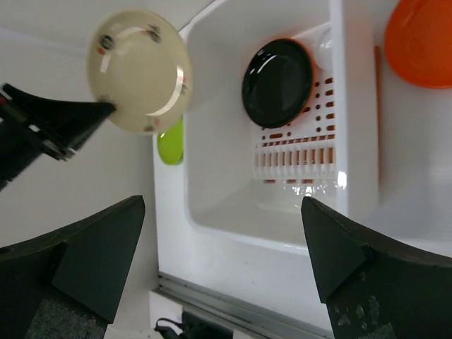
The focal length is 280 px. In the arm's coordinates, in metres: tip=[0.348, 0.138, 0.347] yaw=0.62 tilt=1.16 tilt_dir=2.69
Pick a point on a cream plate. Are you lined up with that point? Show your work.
Cream plate: pixel (138, 65)
Where the gripper would land, going straight down: (412, 192)
Offset right in the image ≈ -0.226 m
Offset up in the image ≈ 0.165 m
Image right, in the arm's axes = (cos(yaw), sin(yaw)) = (cos(0.62), sin(0.62)) = (0.814, 0.581)
Image up, in the arm's axes = (-sin(yaw), cos(yaw)) = (-0.581, 0.814)
Move = offset right × image right + offset up × image up = -0.226 × (0.814, 0.581) + 0.165 × (-0.581, 0.814) = (-0.280, 0.003) m
New position = tip + move = (0.348, 0.138) + (-0.280, 0.003) = (0.068, 0.141) m
Distance to move = √((-0.280)² + 0.003²) = 0.280 m
Lined up (within 0.02 m)? 0.280 ≥ 0.02, so no
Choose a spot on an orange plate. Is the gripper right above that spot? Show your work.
Orange plate: pixel (418, 46)
Where the gripper would land, going straight down: (412, 192)
Offset right in the image ≈ 0.016 m
Offset up in the image ≈ 0.191 m
Image right, in the arm's axes = (cos(yaw), sin(yaw)) = (cos(0.62), sin(0.62)) = (0.814, 0.581)
Image up, in the arm's axes = (-sin(yaw), cos(yaw)) = (-0.581, 0.814)
Move = offset right × image right + offset up × image up = 0.016 × (0.814, 0.581) + 0.191 × (-0.581, 0.814) = (-0.098, 0.165) m
New position = tip + move = (0.348, 0.138) + (-0.098, 0.165) = (0.250, 0.303) m
Distance to move = √((-0.098)² + 0.165²) = 0.192 m
Lined up (within 0.02 m)? 0.192 ≥ 0.02, so no
